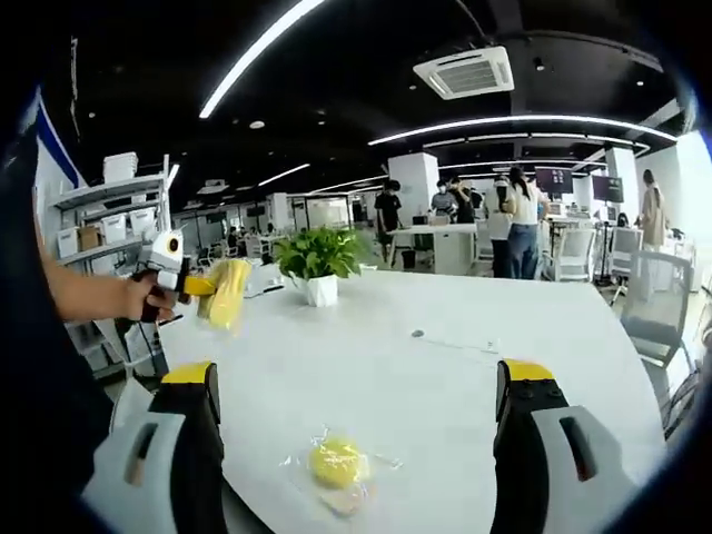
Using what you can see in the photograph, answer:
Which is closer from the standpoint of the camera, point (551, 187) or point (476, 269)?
point (551, 187)

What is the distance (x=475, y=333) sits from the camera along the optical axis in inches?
23.18

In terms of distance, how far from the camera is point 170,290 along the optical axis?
258 mm

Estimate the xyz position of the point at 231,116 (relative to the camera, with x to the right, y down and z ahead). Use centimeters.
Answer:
(-179.5, -209.7, 251.4)

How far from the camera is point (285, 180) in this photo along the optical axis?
5.79 metres

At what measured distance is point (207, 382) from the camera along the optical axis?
0.254 ft

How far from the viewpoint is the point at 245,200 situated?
5.85 m

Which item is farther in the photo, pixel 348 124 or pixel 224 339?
pixel 348 124

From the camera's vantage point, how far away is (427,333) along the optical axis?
64.0 cm

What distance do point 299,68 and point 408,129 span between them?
2332 millimetres

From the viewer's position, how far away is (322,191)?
19.134 feet

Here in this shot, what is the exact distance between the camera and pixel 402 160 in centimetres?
510.4

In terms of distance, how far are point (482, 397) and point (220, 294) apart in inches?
18.68

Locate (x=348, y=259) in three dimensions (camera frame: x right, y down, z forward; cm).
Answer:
(-3.5, -1.3, 92.6)

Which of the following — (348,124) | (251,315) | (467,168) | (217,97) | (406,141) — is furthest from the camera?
(467,168)

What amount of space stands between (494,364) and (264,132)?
4.16 metres

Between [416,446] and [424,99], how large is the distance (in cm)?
366.8
